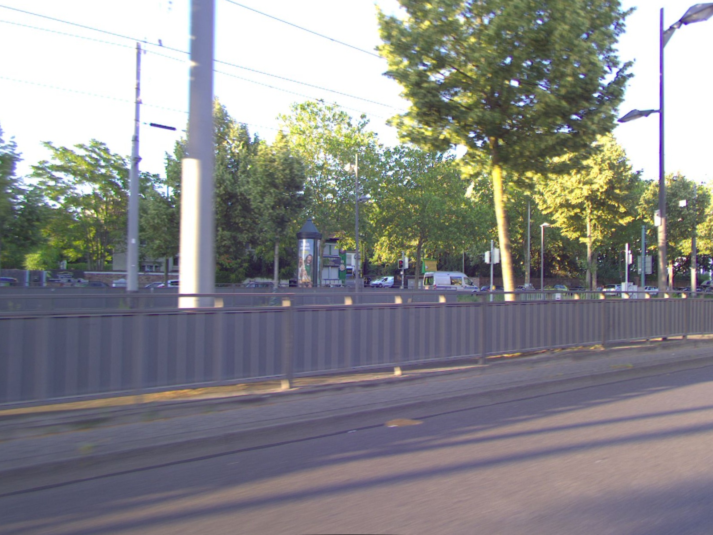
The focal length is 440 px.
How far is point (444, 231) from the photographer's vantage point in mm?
35028

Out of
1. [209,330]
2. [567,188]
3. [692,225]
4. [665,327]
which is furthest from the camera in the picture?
[692,225]

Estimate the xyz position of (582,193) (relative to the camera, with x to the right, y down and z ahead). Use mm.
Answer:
(13816, -4364, 27001)

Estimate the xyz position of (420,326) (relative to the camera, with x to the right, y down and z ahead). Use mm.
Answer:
(798, 709, 5524)

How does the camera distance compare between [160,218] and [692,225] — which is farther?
[692,225]

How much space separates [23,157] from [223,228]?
1354 cm

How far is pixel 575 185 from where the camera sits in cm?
2601

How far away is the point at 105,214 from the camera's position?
38.9 meters

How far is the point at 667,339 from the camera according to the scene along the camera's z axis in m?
8.51

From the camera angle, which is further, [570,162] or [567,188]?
[567,188]

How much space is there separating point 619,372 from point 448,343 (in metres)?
2.83

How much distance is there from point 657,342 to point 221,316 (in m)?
8.10

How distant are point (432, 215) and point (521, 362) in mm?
29670

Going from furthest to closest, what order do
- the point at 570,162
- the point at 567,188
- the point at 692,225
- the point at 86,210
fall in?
the point at 86,210
the point at 692,225
the point at 567,188
the point at 570,162

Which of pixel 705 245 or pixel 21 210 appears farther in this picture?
pixel 705 245

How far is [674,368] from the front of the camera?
23.9 ft

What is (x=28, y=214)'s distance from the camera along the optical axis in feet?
75.3

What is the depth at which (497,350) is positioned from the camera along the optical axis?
626 cm

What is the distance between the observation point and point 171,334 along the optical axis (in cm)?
404

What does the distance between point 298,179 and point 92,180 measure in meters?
36.3

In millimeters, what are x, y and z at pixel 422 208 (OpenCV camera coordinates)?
(5442, -4683, 36191)

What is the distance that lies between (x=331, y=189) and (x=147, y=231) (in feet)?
49.3

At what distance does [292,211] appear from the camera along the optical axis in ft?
56.7
